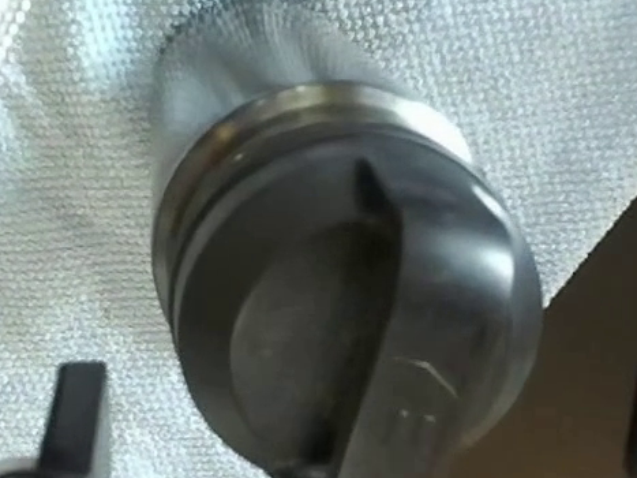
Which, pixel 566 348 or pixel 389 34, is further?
pixel 566 348

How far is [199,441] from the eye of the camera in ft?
1.545

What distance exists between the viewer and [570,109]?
0.441 metres

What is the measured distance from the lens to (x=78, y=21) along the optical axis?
1.295 ft

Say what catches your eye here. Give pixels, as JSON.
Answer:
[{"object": "lid", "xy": [337, 322]}]

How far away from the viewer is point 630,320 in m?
0.486

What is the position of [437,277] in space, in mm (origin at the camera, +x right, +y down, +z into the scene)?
(19, 6, 166)

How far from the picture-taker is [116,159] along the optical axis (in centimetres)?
41.7

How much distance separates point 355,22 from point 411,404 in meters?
0.263

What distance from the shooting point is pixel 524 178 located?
44.9 centimetres

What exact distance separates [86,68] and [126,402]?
157 millimetres

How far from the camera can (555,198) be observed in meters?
0.456

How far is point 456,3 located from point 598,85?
7.3cm

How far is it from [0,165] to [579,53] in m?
0.243

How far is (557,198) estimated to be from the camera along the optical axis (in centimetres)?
45.6

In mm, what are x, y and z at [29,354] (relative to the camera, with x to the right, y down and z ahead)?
(-133, 53, 445)
